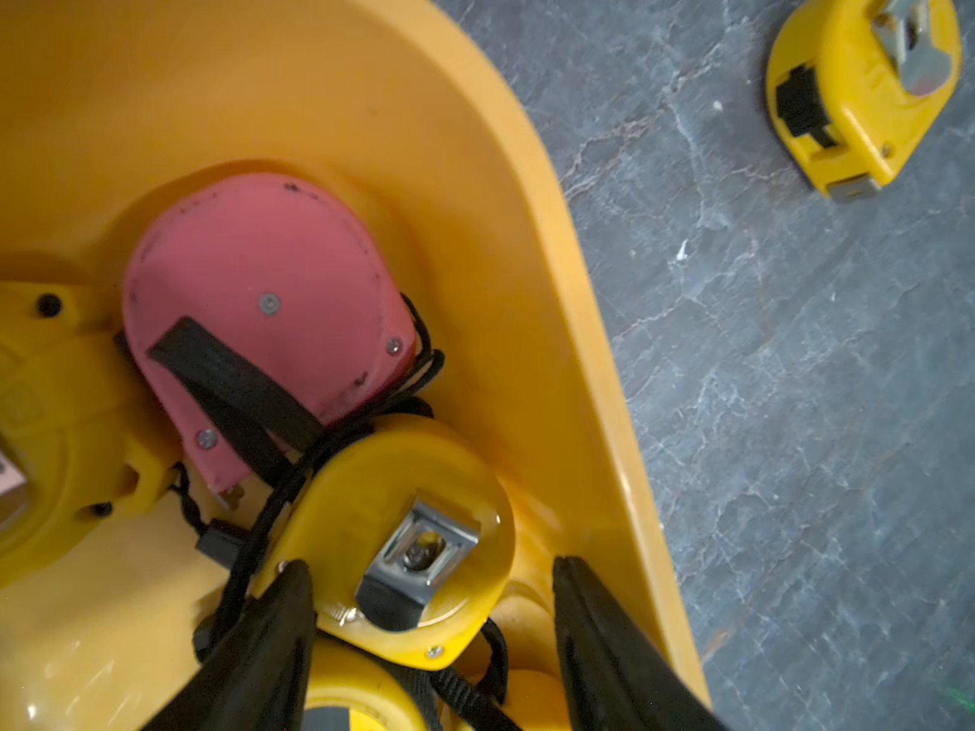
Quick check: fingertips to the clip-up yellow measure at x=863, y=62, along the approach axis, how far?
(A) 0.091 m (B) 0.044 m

A

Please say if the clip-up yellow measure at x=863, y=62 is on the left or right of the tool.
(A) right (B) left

A

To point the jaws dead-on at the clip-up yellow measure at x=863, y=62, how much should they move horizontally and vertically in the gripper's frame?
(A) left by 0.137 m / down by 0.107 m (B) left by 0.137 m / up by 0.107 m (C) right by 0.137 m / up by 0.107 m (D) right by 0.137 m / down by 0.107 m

C

